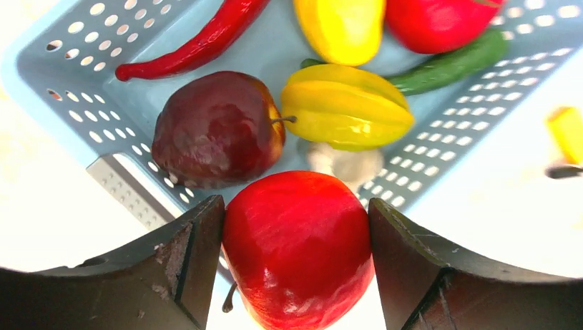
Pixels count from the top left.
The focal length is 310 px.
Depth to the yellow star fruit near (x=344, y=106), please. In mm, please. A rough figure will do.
about 199 millimetres
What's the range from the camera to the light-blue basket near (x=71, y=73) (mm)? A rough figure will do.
about 191 millimetres
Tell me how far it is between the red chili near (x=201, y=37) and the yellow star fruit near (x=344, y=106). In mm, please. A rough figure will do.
about 108 millimetres
